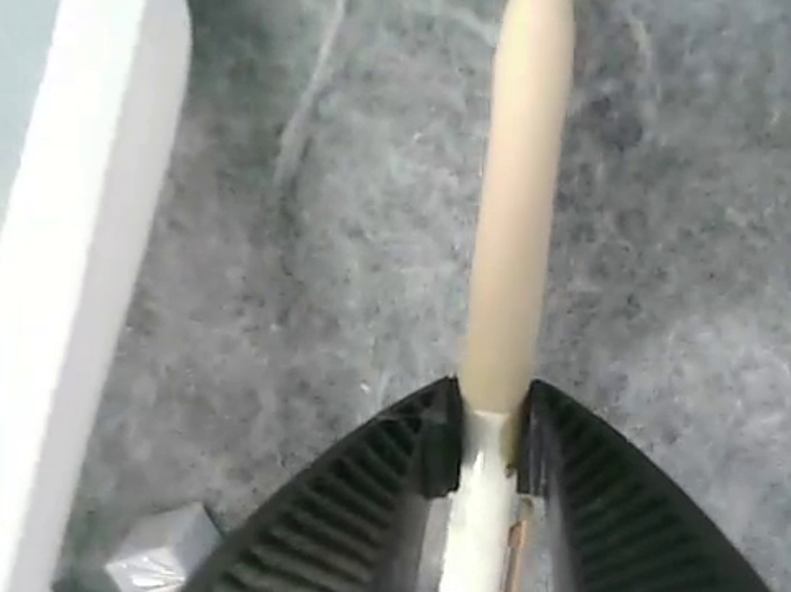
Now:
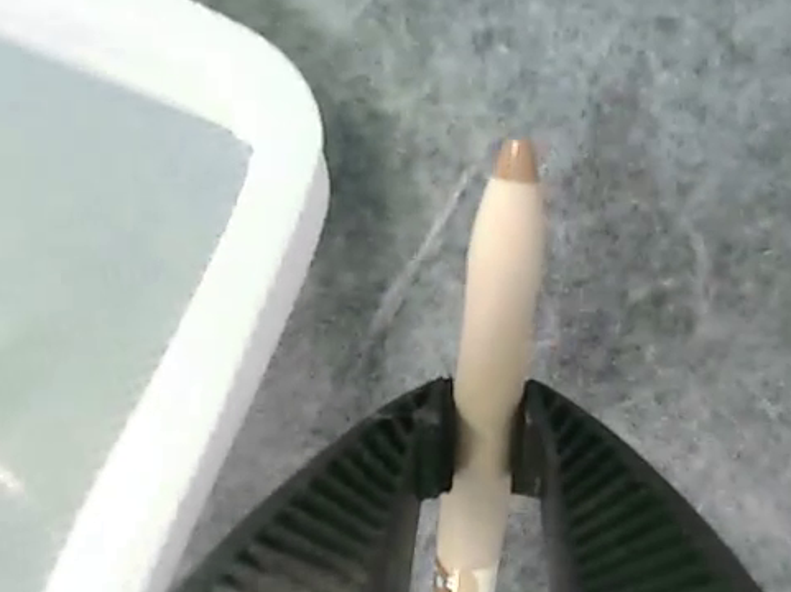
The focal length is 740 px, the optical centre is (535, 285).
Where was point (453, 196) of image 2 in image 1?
[337, 7]
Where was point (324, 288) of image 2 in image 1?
[216, 139]
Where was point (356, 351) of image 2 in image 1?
[266, 205]
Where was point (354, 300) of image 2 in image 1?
[254, 148]
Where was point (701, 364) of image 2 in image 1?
[657, 178]
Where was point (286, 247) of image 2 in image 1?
[127, 87]
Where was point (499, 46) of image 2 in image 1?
out of view
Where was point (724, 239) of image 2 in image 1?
[670, 24]
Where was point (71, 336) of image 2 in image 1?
out of view
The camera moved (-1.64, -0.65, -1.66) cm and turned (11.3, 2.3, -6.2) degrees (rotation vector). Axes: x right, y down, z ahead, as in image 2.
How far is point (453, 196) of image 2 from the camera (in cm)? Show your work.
Match in image 1: (337, 7)
Lens distortion: small
With the camera's turn undone = (337, 7) rotated by (-11.3, -2.3, 6.2) degrees = (339, 142)
Disparity in x = 339 − 453 = -114 px
Pixels from centre = 339 − 535 = -196 px
Depth = (focal length × move right − pixels from centre × move ahead) / disparity = (740 × (-1.64) − (-196) × (-1.66)) / (-114) = (-1213.6 − 325.36) / (-114) = -1538.96 / (-114) = 13.5 cm
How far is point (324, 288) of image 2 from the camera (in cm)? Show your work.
Match in image 1: (216, 139)
Lens distortion: small
With the camera's turn undone = (216, 139) rotated by (-11.3, -2.3, 6.2) degrees = (198, 250)
Disparity in x = 198 − 324 = -126 px
Pixels from centre = 198 − 535 = -337 px
Depth = (focal length × move right − pixels from centre × move ahead) / disparity = (740 × (-1.64) − (-337) × (-1.66)) / (-126) = (-1213.6 − 559.42) / (-126) = -1773.02 / (-126) = 14.1 cm
